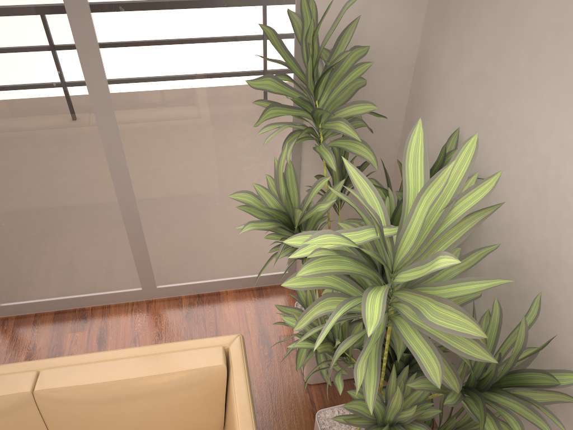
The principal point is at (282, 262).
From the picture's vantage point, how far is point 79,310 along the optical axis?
3418 millimetres

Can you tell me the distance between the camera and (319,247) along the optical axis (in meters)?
1.28

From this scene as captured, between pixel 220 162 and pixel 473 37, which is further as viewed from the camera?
pixel 220 162

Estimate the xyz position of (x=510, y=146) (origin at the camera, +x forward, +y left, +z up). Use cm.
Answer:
(188, -87, 44)

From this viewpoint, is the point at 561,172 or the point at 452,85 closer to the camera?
the point at 561,172

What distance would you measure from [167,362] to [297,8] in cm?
172

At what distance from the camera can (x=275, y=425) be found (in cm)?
283

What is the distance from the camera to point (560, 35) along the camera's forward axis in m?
1.57

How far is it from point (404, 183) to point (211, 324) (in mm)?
2373

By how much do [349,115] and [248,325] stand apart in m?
1.75

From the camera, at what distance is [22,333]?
3271mm

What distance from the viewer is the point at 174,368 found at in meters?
2.12

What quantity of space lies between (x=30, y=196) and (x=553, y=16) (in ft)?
8.51

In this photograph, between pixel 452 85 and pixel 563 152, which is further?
pixel 452 85

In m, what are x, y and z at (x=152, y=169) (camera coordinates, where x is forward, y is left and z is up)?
(2.77, 0.73, 0.52)

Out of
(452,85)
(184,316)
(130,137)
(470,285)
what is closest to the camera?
(470,285)

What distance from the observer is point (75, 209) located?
286cm

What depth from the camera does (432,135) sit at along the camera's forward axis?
2.51 meters

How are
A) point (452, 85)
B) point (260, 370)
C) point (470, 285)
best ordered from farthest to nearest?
point (260, 370), point (452, 85), point (470, 285)

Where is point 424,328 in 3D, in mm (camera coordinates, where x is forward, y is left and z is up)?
(1310, -377, -175)

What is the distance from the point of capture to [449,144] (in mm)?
2187

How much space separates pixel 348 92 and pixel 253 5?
1.96 feet

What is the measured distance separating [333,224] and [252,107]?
1028 mm
